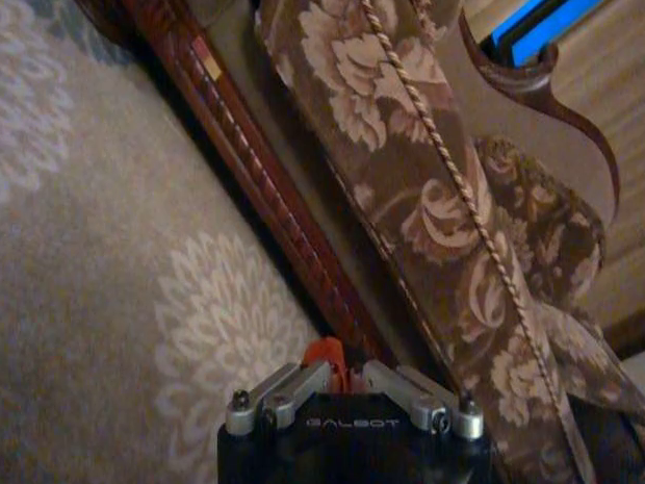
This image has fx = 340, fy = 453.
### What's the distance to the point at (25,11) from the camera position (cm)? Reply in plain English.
48.7 cm or so.

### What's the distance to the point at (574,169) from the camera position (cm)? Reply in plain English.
150.0 cm or so.

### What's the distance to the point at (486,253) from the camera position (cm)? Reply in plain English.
62.1 cm or so.

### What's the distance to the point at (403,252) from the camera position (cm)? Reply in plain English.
60.9 cm or so.

